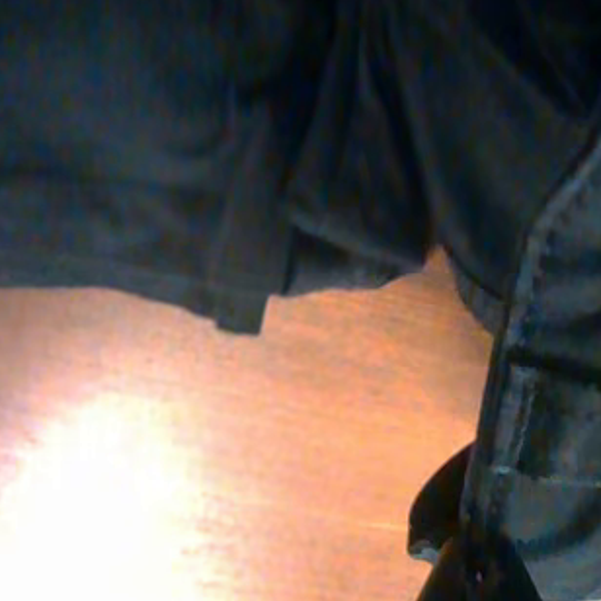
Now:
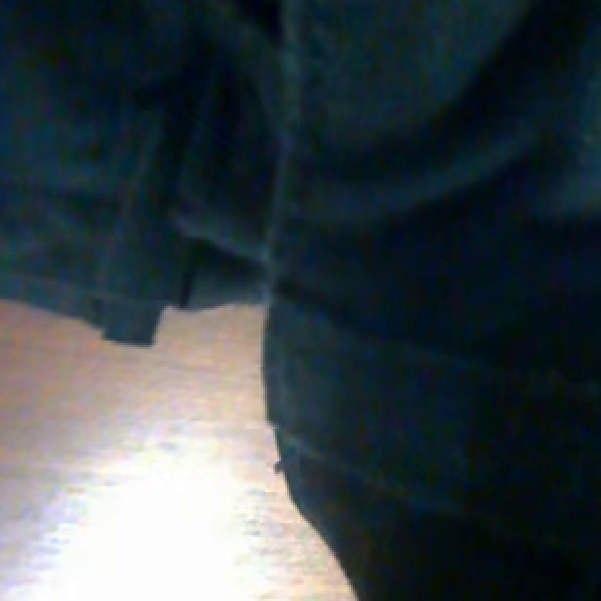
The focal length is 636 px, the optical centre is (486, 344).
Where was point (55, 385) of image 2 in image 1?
[24, 386]
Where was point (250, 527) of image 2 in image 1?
[200, 528]
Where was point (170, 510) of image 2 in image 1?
[126, 506]
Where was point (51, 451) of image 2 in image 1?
[15, 443]
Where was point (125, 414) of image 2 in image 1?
[90, 419]
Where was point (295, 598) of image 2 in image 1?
[235, 591]
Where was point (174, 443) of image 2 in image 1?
[135, 449]
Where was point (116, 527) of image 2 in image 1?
[72, 516]
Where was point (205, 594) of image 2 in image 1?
[152, 580]
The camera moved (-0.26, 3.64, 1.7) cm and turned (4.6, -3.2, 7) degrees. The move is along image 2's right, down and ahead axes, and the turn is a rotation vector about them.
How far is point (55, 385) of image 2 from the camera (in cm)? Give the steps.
Same point in image 1: (24, 386)
Lens distortion: too large to triangulate
Estimated depth ≈ 20.1 cm
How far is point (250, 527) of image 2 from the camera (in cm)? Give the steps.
Same point in image 1: (200, 528)
Lens distortion: small
Corrected for the turn = (200, 528) rotated by (-4.6, 3.2, -7) degrees = (262, 612)
Shift in y = 612 - 527 = 85 px
Pixels from centre = 612 - 344 = 268 px
Depth = (focal length * move down - pixels from centre * move ahead) / shift = (636 * 3.64 - 268 * 1.7) / 85 = (2315.04 - 455.6) / 85 = 1859.44 / 85 = 21.9 cm
